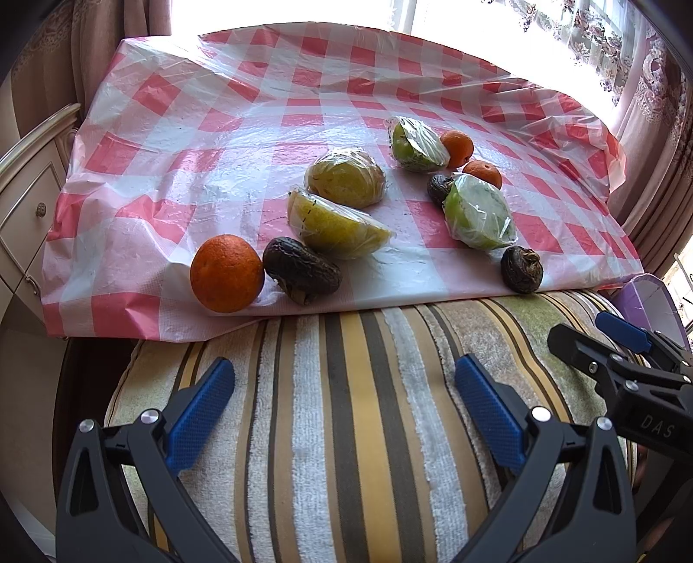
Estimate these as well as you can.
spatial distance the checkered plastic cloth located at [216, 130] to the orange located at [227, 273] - 11.2 inches
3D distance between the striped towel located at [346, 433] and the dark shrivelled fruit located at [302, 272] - 2.8 inches
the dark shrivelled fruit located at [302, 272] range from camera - 4.8 inches
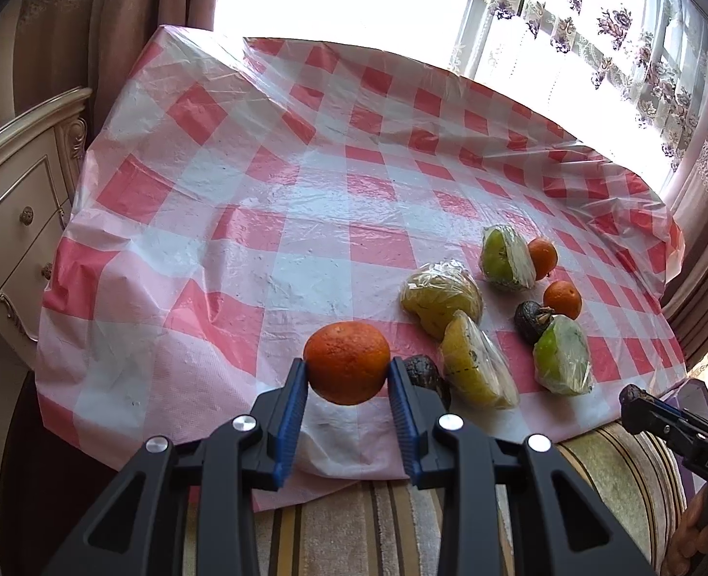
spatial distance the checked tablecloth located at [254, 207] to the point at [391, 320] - 6.4 inches
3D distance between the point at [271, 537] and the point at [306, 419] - 2.6 inches
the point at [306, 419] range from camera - 5.6 inches
